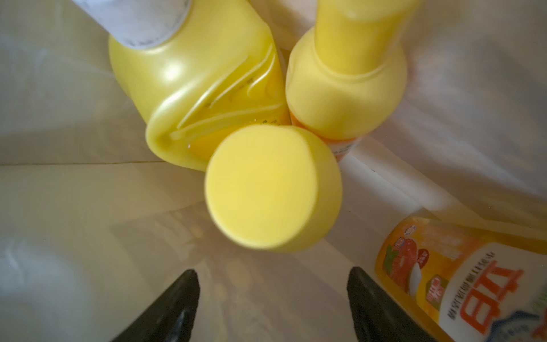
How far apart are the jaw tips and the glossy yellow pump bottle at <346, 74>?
9.0 cm.
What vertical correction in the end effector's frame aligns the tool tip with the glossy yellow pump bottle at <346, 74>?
Up by 8.6 cm.
